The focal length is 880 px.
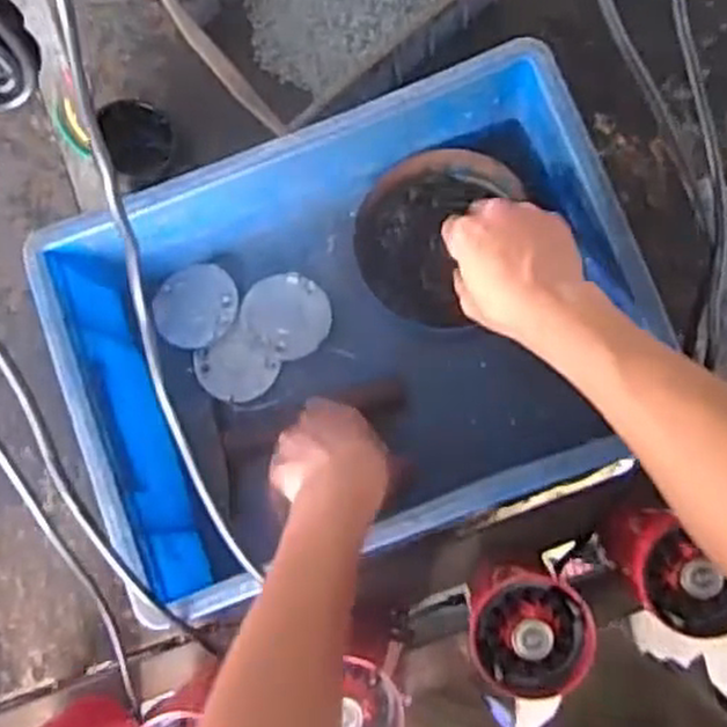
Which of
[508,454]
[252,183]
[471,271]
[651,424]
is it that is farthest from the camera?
[508,454]

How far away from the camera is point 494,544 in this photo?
712 mm

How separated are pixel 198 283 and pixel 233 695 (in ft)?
1.337

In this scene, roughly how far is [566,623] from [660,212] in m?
0.362

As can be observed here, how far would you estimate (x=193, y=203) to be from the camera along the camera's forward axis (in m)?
0.647

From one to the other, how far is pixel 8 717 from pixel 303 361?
40.3 centimetres

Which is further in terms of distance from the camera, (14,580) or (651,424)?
(14,580)

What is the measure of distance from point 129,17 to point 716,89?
21.02 inches

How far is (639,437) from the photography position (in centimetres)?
48.4

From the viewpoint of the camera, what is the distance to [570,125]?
61.1cm

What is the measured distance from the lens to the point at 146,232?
0.656m

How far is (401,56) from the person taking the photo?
752 millimetres

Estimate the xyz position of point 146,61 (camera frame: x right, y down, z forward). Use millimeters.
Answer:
(-199, -277, 814)

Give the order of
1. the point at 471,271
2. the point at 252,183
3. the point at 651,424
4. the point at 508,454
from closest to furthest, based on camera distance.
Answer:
the point at 651,424 → the point at 471,271 → the point at 252,183 → the point at 508,454

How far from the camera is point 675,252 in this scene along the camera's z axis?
0.738m

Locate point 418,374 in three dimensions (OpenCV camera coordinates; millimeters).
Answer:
(46, 9, 739)

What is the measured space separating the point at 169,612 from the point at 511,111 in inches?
17.89

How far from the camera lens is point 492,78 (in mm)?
639

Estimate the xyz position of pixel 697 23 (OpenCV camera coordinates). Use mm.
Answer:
(287, -292, 760)

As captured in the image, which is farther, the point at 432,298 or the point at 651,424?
the point at 432,298

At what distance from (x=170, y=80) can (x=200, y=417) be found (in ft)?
1.024

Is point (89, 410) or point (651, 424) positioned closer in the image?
point (651, 424)

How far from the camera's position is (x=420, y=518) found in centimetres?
58.0
